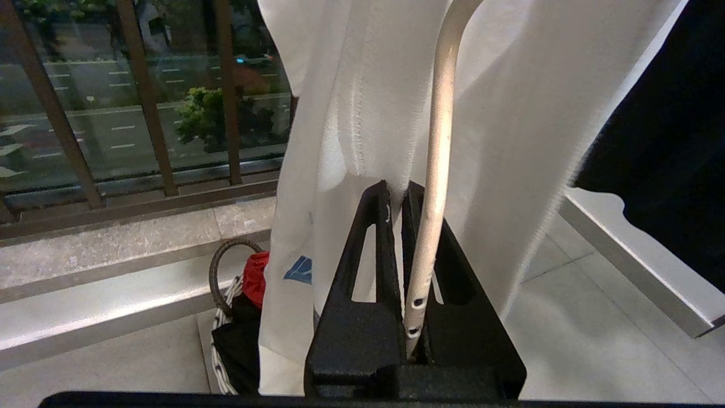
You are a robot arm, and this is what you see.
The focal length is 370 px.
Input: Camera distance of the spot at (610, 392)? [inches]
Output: About 39 inches.
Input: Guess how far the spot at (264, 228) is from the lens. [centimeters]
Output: Its depth is about 82 centimeters.
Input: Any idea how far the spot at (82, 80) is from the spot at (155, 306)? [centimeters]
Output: Roughly 50 centimeters.
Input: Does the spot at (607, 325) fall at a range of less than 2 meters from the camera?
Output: yep
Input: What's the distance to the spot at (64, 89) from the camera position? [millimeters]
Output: Looks like 597 millimeters.
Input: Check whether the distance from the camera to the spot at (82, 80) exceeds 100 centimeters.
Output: nope
